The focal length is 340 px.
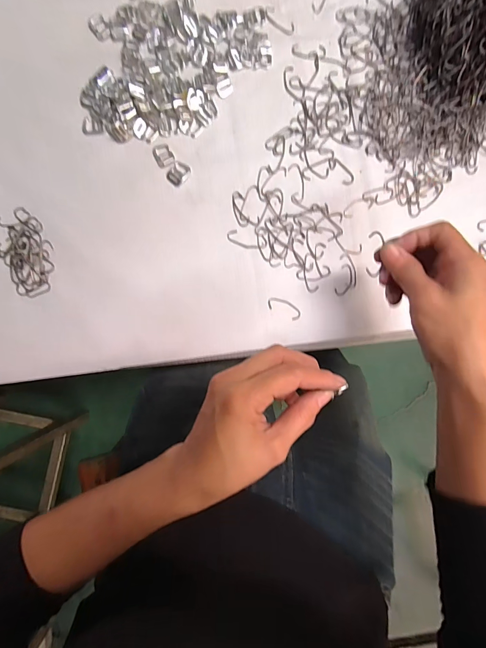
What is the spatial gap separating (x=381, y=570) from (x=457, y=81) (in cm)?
51.5

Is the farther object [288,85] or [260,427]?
[288,85]

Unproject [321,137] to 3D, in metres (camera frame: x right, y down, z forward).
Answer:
(0.084, -0.199, 0.360)

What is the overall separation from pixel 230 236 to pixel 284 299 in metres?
0.087

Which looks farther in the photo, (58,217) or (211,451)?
(58,217)

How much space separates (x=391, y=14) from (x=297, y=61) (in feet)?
0.380

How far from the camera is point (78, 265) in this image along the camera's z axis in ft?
1.153

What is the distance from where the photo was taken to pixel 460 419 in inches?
9.29

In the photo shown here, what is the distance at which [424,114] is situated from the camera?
36.0 cm

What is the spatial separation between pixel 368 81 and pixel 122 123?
26.5cm

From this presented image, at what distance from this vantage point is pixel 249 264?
0.357 meters

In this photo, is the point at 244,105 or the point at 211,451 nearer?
the point at 211,451

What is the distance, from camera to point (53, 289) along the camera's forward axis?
1.145 ft

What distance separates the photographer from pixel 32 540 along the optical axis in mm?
241

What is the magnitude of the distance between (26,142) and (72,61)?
3.90 inches

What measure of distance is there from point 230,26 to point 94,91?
0.160 meters

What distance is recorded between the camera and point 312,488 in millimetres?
368

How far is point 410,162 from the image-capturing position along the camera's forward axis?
0.362 meters

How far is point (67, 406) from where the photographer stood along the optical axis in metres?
1.106

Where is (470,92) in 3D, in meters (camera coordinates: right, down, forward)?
(0.234, -0.237, 0.345)

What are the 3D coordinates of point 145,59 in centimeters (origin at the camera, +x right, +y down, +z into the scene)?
(-10.3, -27.9, 35.5)
